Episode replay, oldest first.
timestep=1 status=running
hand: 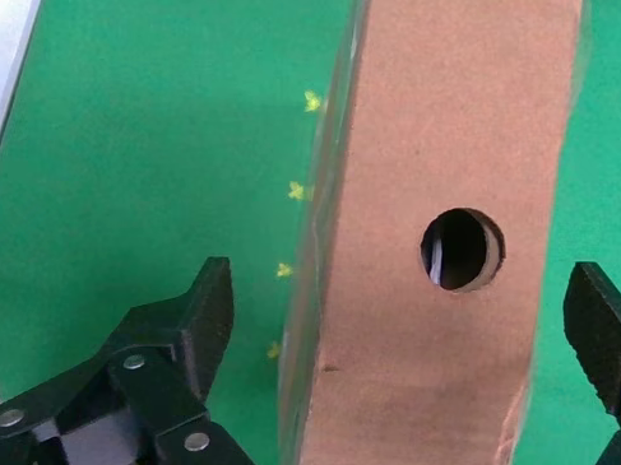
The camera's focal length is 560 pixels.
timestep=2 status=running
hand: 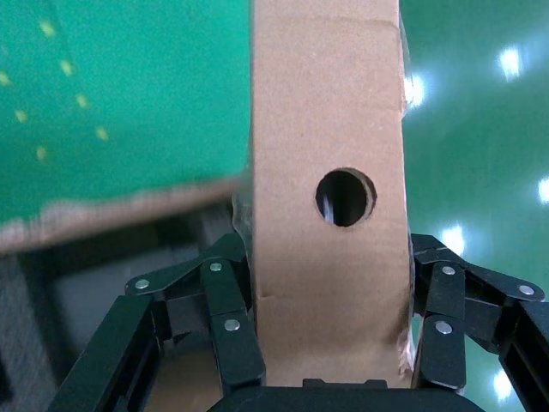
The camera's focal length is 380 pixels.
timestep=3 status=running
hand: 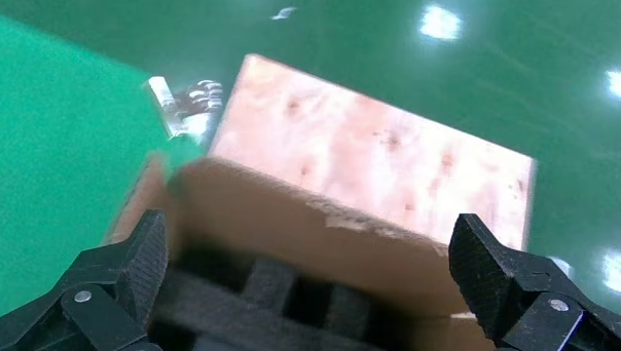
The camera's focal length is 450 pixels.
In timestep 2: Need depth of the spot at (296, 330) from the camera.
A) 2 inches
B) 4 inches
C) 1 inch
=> B) 4 inches
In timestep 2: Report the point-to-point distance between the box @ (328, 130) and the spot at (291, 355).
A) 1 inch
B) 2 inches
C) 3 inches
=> C) 3 inches
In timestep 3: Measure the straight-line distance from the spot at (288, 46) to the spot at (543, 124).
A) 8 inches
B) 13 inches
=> B) 13 inches
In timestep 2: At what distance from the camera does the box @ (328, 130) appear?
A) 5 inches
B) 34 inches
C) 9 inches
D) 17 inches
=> A) 5 inches
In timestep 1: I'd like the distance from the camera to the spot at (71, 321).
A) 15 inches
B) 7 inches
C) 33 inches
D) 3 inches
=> A) 15 inches
